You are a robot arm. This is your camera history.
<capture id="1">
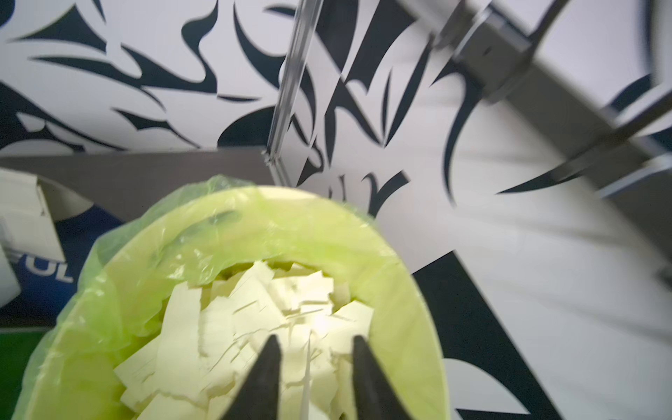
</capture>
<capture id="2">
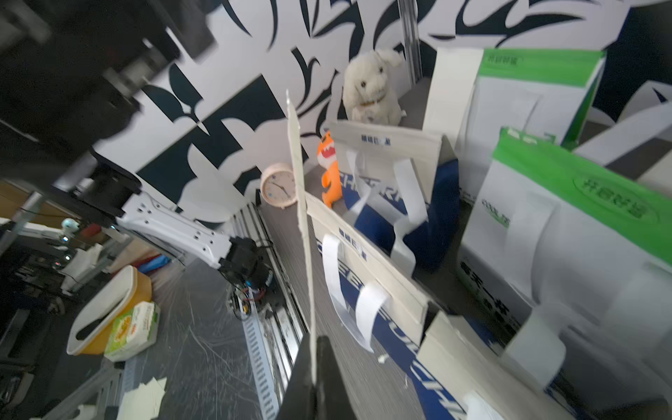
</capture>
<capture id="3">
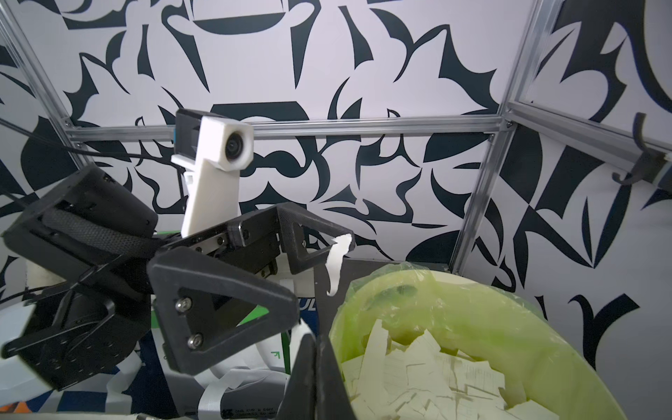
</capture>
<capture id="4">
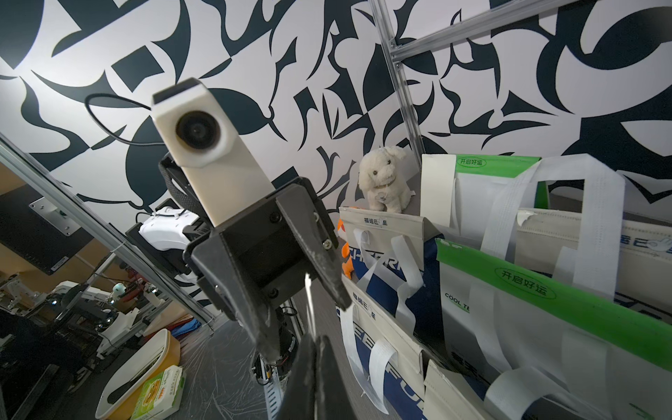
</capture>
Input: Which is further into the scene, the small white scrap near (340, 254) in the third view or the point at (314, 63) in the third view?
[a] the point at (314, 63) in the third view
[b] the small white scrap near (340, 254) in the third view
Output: a
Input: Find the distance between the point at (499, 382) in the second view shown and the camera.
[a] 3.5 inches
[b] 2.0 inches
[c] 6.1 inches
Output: c
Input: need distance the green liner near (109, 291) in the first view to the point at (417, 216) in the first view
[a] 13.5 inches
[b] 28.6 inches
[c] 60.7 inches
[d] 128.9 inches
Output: a
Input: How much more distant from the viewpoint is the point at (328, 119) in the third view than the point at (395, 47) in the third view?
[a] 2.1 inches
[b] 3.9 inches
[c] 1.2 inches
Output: b
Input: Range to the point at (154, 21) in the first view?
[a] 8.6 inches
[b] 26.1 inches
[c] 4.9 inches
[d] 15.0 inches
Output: d
